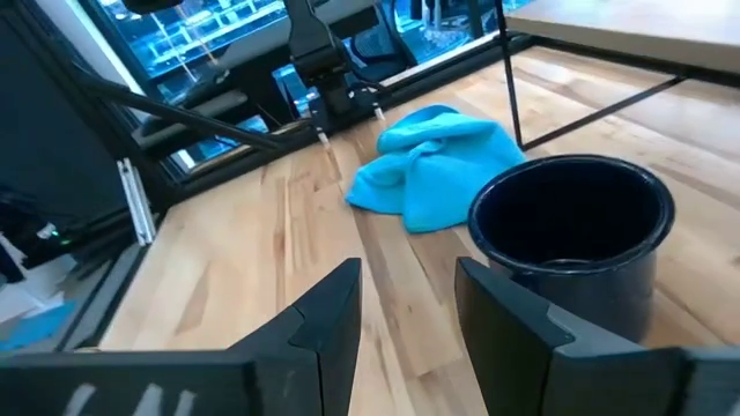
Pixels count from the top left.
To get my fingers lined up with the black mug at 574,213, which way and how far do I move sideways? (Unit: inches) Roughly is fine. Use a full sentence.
Compared with the fingertips, the black mug at 574,213 sits off to the side by 5in right.

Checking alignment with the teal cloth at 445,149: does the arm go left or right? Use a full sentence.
Compared with the jaws, the teal cloth at 445,149 is off to the right.

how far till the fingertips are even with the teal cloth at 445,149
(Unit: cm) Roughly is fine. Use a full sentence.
Along where the gripper points, the separation between its tips and the teal cloth at 445,149 is 36cm.

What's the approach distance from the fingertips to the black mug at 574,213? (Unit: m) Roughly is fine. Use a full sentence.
In the gripper's forward direction, the gap from the tips to the black mug at 574,213 measures 0.14m.

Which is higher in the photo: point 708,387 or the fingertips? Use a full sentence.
In the photo, the fingertips appear higher than point 708,387.

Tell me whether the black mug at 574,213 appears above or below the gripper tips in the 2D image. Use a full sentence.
In the 2D image, the black mug at 574,213 is above the gripper tips.

